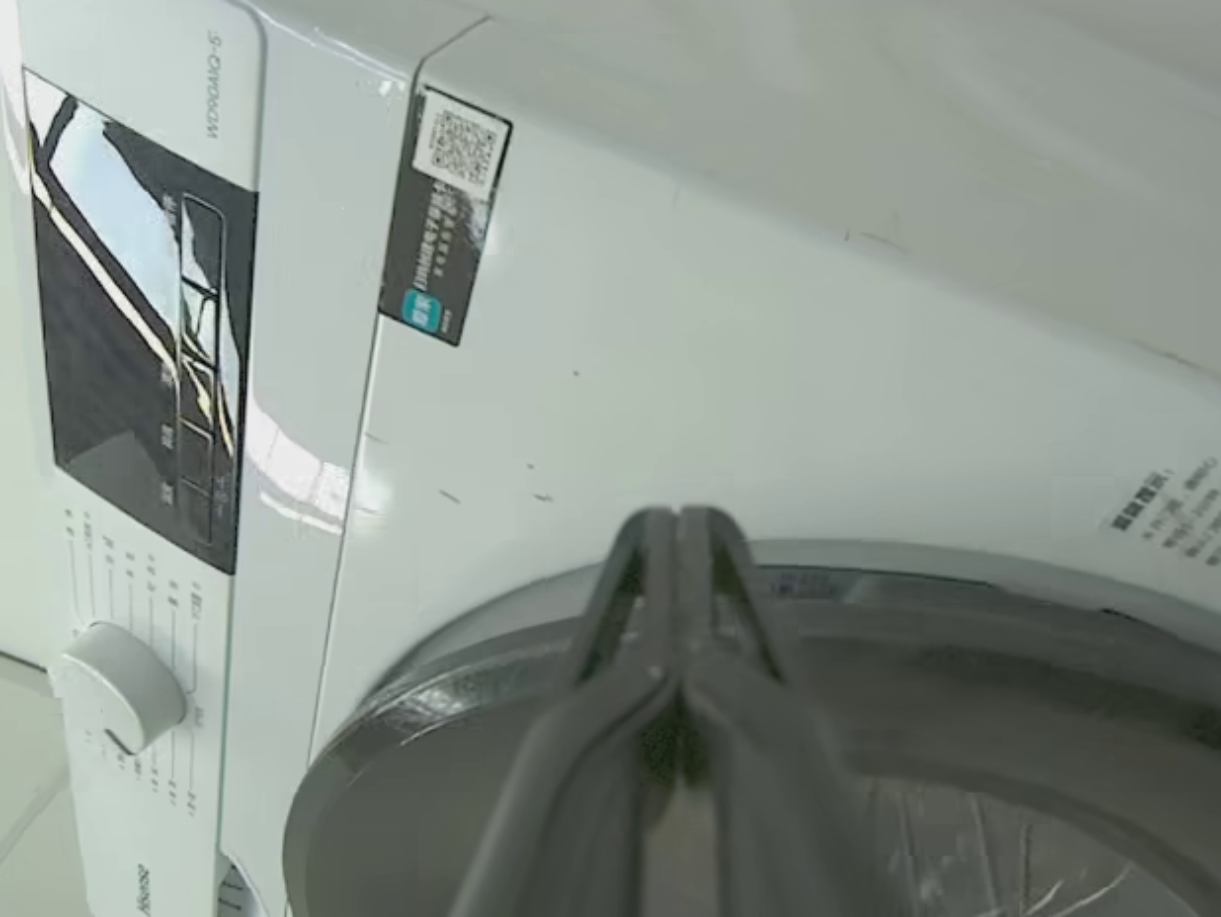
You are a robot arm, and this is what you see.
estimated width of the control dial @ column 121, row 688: 5.3 cm
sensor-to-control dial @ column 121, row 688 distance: 39.5 cm
